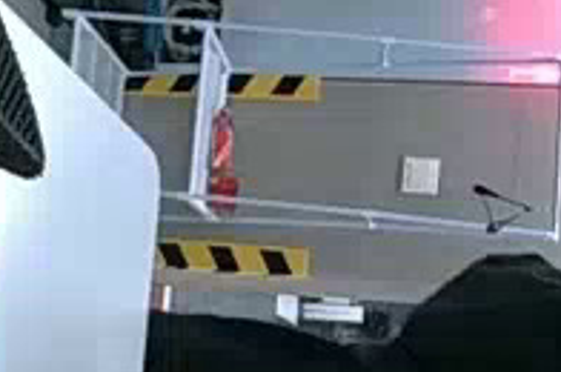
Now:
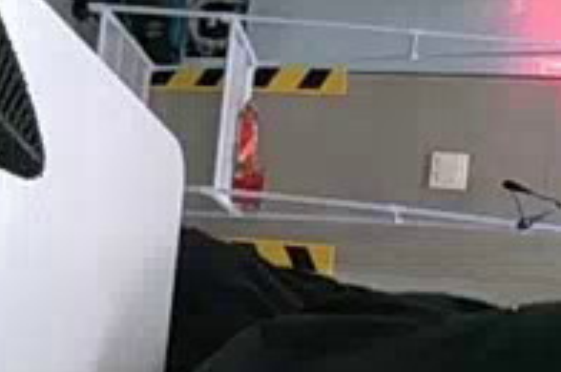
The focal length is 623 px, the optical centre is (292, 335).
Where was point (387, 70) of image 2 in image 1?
[359, 77]
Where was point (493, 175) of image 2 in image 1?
[464, 180]
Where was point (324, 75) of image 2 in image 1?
[298, 82]
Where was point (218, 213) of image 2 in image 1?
[195, 218]
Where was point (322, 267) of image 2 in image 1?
[297, 271]
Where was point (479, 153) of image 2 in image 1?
[449, 158]
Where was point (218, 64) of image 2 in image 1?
[193, 70]
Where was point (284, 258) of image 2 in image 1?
[260, 264]
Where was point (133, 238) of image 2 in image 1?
[110, 246]
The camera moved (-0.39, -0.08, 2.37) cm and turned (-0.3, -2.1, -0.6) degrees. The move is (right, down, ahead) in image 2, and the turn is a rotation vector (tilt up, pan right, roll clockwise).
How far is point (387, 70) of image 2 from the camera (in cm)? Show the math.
In image 1: (359, 77)
Lens distortion: small
Without the rotation = (359, 77) rotated by (0.3, 2.1, 0.6) degrees = (385, 73)
Shift in y = 73 - 70 = 3 px, too small to triangulate
Depth ≈ 215.9 cm
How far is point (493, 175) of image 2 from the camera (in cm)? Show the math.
In image 1: (464, 180)
Lens distortion: small
Without the rotation = (464, 180) rotated by (0.3, 2.1, 0.6) degrees = (491, 177)
Shift in x = 491 - 493 = -2 px, too small to triangulate
Depth ≈ 206.6 cm
